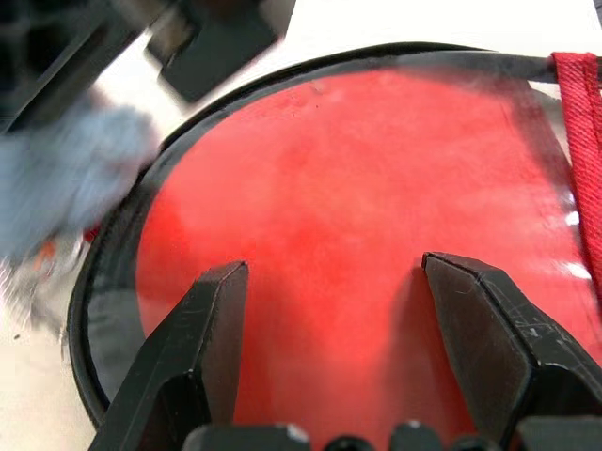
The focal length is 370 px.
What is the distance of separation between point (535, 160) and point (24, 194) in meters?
0.156

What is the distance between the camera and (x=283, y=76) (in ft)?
0.568

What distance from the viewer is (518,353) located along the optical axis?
6.3 centimetres

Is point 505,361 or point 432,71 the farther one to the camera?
point 432,71

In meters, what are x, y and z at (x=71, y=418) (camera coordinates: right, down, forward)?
(-0.070, 0.058, 0.111)

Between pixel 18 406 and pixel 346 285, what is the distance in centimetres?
11.0

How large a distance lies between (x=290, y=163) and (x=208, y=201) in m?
0.035

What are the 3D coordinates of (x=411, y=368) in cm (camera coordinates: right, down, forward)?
(2.9, 3.7, 9.6)

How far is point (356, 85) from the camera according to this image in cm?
16.3

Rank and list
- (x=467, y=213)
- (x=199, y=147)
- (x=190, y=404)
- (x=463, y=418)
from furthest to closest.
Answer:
1. (x=199, y=147)
2. (x=467, y=213)
3. (x=463, y=418)
4. (x=190, y=404)

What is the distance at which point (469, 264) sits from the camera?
0.087 meters

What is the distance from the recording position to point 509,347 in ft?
0.212

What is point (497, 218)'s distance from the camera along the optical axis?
0.114 meters

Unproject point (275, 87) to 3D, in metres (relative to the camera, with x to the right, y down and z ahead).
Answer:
(-0.012, -0.065, 0.172)

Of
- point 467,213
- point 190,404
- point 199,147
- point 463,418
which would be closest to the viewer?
point 190,404

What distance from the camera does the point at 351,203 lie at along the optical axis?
0.128m

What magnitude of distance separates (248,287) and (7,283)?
96 mm

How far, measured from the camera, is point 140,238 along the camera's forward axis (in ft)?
0.450

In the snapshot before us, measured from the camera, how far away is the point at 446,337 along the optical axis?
0.294 feet

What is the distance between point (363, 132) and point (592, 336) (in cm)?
9.8

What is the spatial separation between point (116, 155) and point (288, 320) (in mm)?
78

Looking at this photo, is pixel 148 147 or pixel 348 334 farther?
pixel 148 147

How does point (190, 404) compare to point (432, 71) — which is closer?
point (190, 404)
